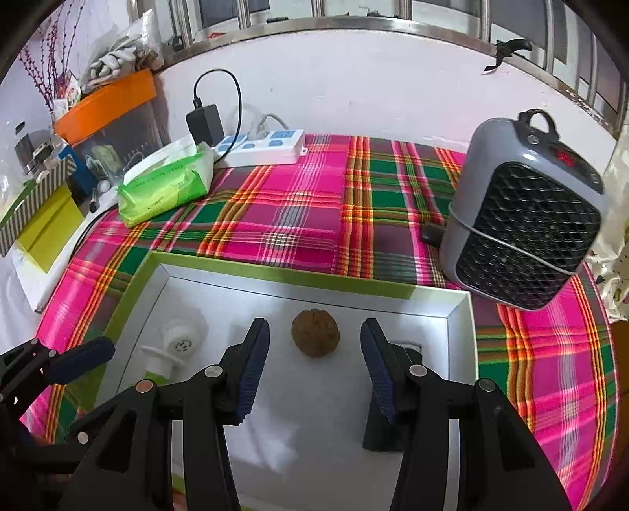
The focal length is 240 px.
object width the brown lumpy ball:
0.027 metres
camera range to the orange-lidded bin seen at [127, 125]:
0.326 metres
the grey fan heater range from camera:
0.115 metres
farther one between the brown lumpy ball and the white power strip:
the white power strip
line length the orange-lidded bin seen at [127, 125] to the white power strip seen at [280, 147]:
0.367 metres
